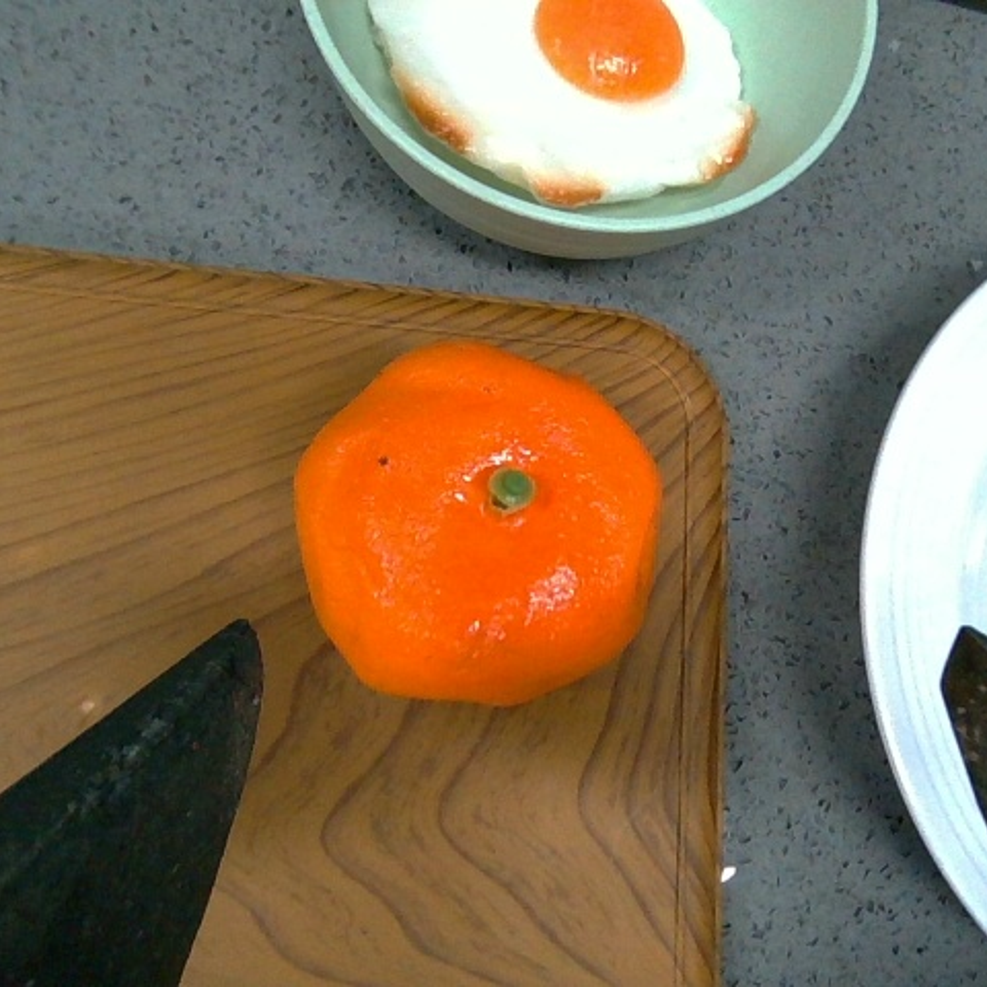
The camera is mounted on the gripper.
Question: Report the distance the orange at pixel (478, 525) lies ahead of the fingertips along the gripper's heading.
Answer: 4.1 cm or so.

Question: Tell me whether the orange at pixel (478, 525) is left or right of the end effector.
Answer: The answer is left.

